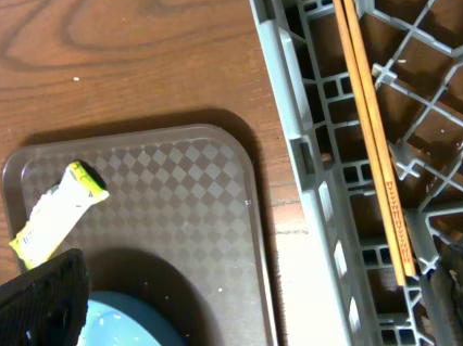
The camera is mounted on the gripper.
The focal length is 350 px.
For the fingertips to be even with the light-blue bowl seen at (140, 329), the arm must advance 5.6 inches.
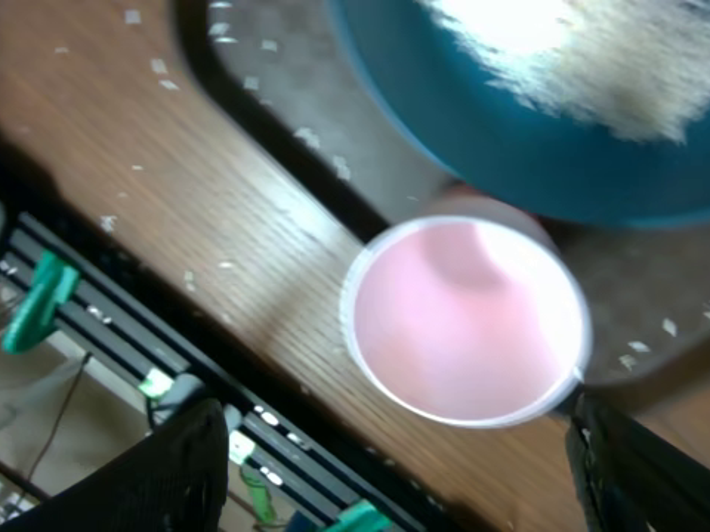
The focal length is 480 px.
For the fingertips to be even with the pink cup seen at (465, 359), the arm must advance 3.0 inches.
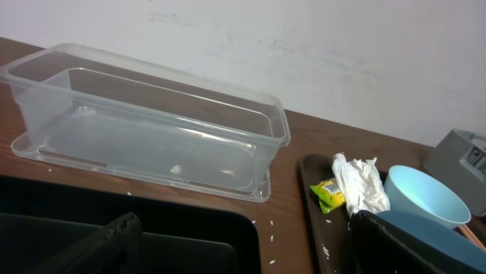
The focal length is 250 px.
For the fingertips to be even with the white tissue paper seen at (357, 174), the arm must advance 9.3 inches.
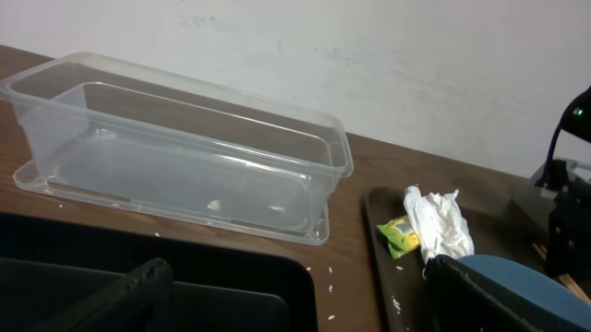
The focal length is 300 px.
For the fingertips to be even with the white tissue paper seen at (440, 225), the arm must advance 8.7 inches.
